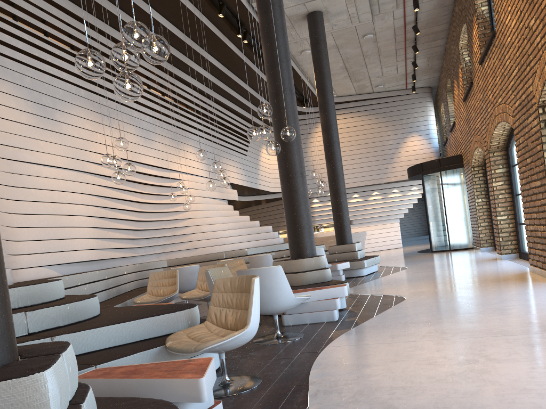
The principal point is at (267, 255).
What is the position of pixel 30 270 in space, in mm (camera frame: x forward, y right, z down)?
(6263, -3156, 207)

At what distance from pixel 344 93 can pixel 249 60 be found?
6.02 metres

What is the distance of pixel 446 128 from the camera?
18.6 metres

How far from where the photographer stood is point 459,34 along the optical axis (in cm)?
1125

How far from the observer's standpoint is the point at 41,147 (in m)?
6.73

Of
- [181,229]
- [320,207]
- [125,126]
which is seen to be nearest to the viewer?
[125,126]

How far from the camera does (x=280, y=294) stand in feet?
14.9

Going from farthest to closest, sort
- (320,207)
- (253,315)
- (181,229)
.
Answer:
(320,207) > (181,229) > (253,315)

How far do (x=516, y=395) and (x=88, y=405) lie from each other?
2140 millimetres

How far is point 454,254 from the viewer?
40.9 ft

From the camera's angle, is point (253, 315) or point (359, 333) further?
point (359, 333)

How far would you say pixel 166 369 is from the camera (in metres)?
2.61

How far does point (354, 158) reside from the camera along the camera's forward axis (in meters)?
18.5

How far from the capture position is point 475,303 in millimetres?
5230

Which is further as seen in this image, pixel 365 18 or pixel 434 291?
pixel 365 18

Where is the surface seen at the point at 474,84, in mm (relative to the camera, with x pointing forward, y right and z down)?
(10065, 4438, -3663)

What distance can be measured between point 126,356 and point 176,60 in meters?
9.32

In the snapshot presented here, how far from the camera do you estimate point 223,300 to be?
3.68 meters

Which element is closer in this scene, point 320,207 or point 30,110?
point 30,110

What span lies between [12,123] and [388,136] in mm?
14829

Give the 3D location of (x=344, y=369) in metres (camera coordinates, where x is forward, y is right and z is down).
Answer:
(3.41, 0.56, 0.83)

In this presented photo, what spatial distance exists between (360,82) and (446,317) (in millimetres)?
13654

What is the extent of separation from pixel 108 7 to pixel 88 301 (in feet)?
21.6
